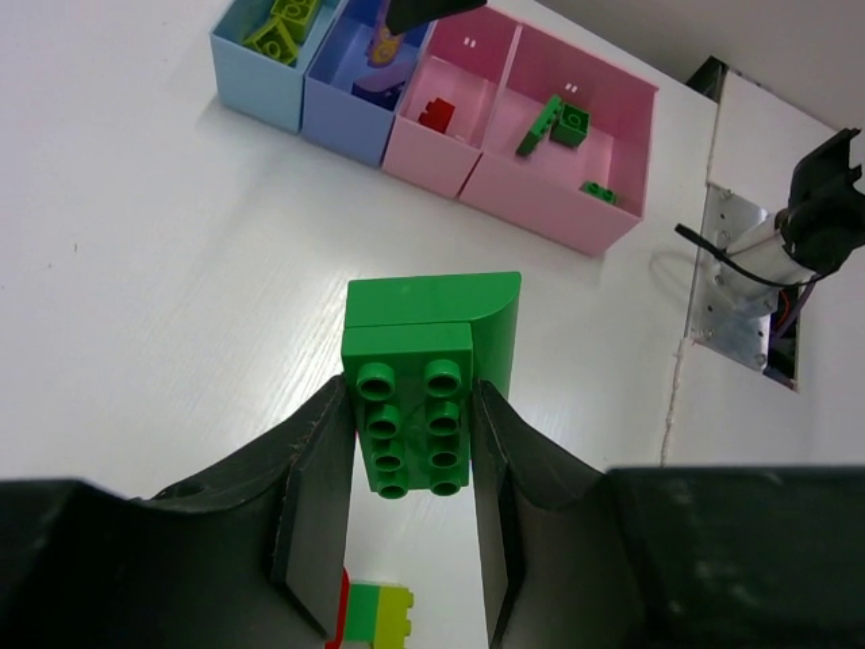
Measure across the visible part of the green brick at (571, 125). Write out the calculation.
True size ≈ 4.0 cm
Edges: (563, 144), (579, 109)
Size in pixels = √((579 - 563)² + (144 - 109)²) = 38 px
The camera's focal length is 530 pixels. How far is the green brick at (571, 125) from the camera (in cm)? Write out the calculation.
Distance = focal length × true size / size in pixels = 530 × 4.0 / 38 = 55.8 cm
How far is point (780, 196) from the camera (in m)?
0.612
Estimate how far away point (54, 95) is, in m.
0.416
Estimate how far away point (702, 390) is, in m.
0.485
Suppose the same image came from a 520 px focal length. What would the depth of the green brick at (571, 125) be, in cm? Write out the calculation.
Distance = focal length × true size / size in pixels = 520 × 4.0 / 38 = 54.7 cm
